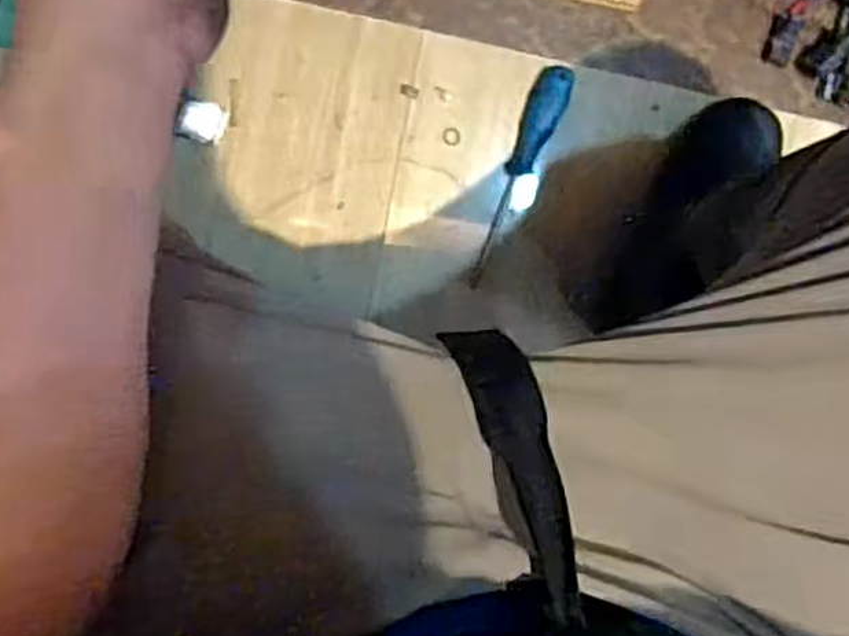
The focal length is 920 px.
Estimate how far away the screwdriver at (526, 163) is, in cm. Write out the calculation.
Opposite edges: (562, 65), (472, 289)
True size across the line of sight ≈ 20.7 cm
Apparent size = sqrt((562 - 472)^2 + (289 - 65)^2) = 241 px
Depth = focal length * true size / apparent size = 920 * 20.7 / 241 = 79.0 cm
